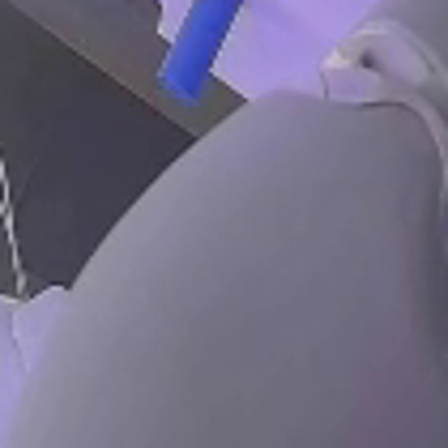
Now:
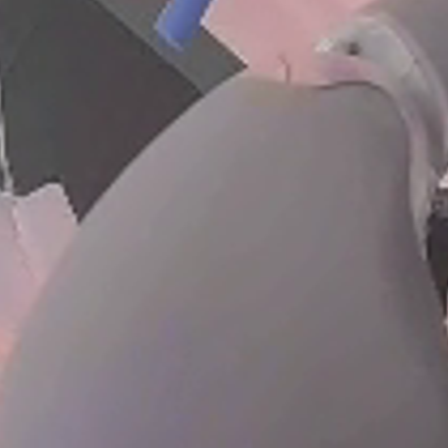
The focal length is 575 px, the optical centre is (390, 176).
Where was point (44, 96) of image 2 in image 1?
[73, 193]
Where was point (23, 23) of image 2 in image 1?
[46, 121]
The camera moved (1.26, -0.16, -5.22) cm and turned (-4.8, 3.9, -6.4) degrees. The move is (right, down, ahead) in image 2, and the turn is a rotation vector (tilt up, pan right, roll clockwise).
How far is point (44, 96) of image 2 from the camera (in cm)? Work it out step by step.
In image 1: (73, 193)
Lens distortion: too large to triangulate
Depth by eye: about 100.5 cm
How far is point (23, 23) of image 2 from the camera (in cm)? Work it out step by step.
In image 1: (46, 121)
Lens distortion: too large to triangulate
Depth by eye: about 96.6 cm
